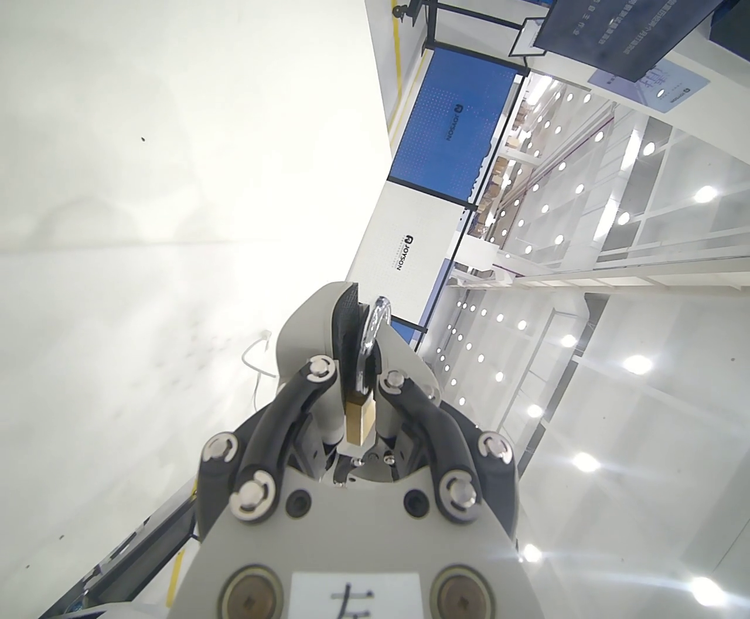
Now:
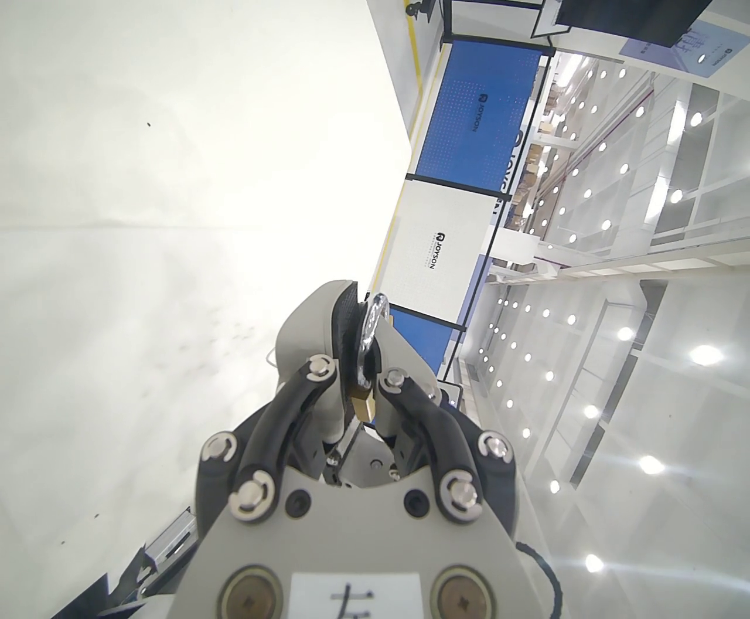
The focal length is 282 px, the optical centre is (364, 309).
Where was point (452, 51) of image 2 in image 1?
[433, 58]
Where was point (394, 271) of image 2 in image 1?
[361, 269]
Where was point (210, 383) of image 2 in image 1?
[189, 391]
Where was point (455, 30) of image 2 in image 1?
[438, 37]
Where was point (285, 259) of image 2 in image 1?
[271, 267]
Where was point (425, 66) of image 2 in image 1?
[406, 68]
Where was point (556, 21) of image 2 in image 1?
[534, 43]
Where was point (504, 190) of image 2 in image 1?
[471, 199]
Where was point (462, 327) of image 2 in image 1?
[423, 328]
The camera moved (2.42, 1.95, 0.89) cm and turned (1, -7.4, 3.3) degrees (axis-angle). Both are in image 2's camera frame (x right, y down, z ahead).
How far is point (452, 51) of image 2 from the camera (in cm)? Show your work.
In image 1: (433, 58)
Lens distortion: too large to triangulate
Depth by eye ≈ 270.3 cm
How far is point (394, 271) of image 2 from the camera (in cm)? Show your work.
In image 1: (361, 269)
Lens distortion: small
With the camera's turn undone = (361, 269) rotated by (-1, 7.4, -3.3) degrees = (395, 273)
Parallax in y = 273 - 271 = 2 px, too small to triangulate
Depth by eye ≈ 324.3 cm
